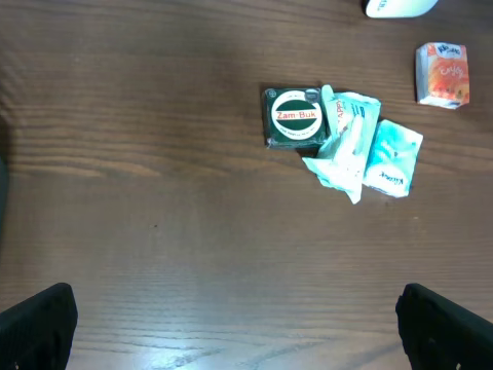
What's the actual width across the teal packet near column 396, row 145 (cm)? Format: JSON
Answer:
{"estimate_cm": 5.1}
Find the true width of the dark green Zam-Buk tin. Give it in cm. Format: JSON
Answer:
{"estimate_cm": 6.3}
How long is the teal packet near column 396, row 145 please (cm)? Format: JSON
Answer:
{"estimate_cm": 7.9}
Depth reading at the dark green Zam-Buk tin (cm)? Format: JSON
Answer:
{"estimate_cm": 36.0}
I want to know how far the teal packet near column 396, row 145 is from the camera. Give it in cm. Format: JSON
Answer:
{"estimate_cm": 36.3}
